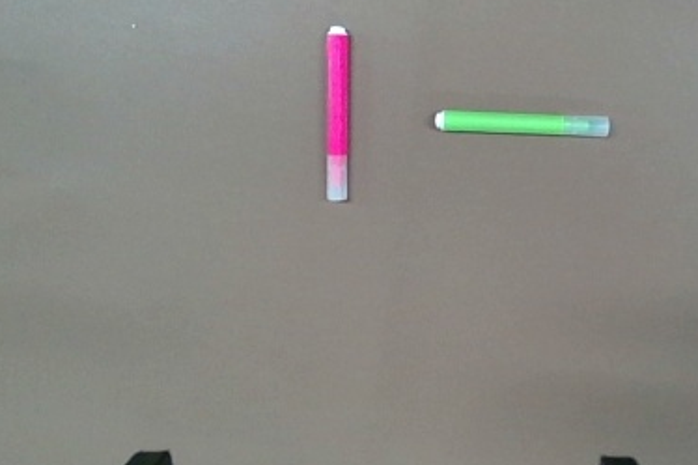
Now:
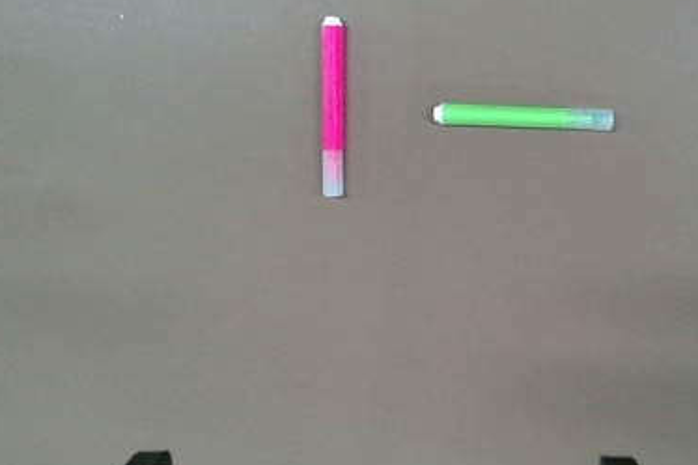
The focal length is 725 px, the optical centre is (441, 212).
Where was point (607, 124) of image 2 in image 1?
[603, 131]
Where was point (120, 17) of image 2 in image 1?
[132, 27]
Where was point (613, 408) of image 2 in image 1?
[610, 408]
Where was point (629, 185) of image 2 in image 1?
[625, 190]
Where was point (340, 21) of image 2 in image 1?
[345, 30]
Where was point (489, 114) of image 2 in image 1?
[489, 121]
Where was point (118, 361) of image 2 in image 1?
[125, 362]
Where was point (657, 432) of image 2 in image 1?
[653, 432]
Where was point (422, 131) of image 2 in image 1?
[424, 138]
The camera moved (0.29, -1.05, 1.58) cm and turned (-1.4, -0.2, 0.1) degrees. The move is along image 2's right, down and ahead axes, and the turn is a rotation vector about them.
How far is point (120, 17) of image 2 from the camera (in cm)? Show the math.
In image 1: (132, 27)
Lens distortion: small
With the camera's turn undone = (132, 27) rotated by (1.4, 0.2, -0.1) degrees = (133, 9)
Shift in x = 133 - 120 = 13 px
Pixels from centre = 133 - 441 = -308 px
Depth = (focal length * move right - pixels from centre * move ahead) / shift = (725 * 0.29 - (-308) * 1.58) / 13 = (210.25 - (-486.64)) / 13 = 696.89 / 13 = 53.6 cm
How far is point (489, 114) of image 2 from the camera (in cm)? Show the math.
In image 1: (489, 121)
Lens distortion: small
With the camera's turn undone = (489, 121) rotated by (1.4, 0.2, -0.1) degrees = (492, 103)
Shift in y = 103 - 114 = -11 px
Pixels from centre = 103 - 212 = -109 px
Depth = (focal length * move down - pixels from centre * move ahead) / shift = (725 * (-1.05) - (-109) * 1.58) / (-11) = (-761.25 - (-172.22)) / (-11) = -589.03 / (-11) = 53.5 cm
